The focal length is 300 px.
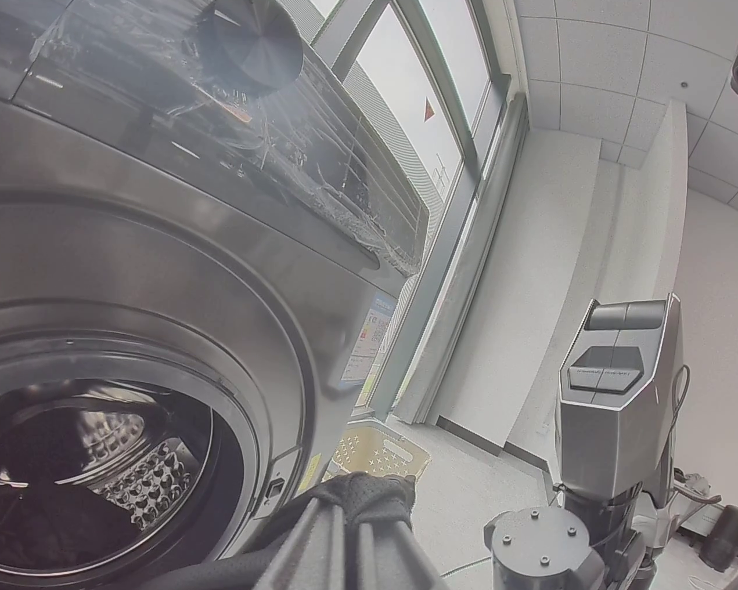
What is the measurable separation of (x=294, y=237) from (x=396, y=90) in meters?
1.402

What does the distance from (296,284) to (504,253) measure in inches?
93.19

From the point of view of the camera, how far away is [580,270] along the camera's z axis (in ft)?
7.038

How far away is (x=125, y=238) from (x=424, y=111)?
5.736ft

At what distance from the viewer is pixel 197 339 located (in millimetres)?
170

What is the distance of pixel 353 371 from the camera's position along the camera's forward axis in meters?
0.335

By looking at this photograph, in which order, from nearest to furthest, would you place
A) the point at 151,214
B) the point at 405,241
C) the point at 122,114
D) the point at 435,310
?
the point at 122,114, the point at 151,214, the point at 405,241, the point at 435,310

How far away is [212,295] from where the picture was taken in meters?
0.170

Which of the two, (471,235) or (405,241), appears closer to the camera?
(405,241)

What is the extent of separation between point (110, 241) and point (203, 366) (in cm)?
9.6

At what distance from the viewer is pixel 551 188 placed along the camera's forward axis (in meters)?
2.243

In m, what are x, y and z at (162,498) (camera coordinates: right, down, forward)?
(-0.330, 0.324, 0.353)

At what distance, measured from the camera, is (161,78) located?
0.313 feet

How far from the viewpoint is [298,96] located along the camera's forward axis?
16.1 cm

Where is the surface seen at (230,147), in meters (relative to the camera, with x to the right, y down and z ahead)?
(-0.069, -0.077, 0.138)

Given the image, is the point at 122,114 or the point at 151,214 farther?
the point at 151,214

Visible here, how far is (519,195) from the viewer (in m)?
2.315

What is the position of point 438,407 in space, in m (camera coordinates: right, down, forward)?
(0.567, 0.889, 2.285)

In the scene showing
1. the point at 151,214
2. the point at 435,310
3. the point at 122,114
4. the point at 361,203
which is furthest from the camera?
the point at 435,310

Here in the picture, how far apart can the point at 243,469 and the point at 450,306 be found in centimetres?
208.8

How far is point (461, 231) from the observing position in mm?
2201

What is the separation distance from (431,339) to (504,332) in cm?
58.5
